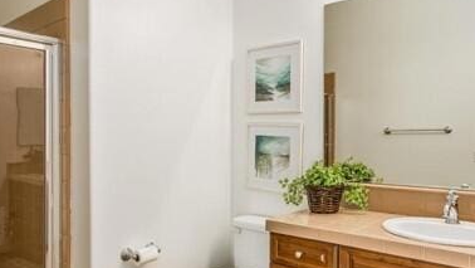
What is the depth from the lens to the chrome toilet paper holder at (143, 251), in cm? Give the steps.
Edges: (120, 258), (161, 249)
Actual size across the view ≈ 22.8 cm
Size in the image = √((161 - 120)² + (258 - 249)²) = 42 px
Focal length ≈ 390 px
Depth = focal length × actual size / size in the image = 390 × 22.8 / 42 = 211.7 cm
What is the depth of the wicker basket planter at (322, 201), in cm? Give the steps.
Edges: (305, 194), (343, 194)
Actual size across the view ≈ 19.7 cm
Size in the image = 343 - 305 = 38 px
Depth = focal length × actual size / size in the image = 390 × 19.7 / 38 = 202.2 cm
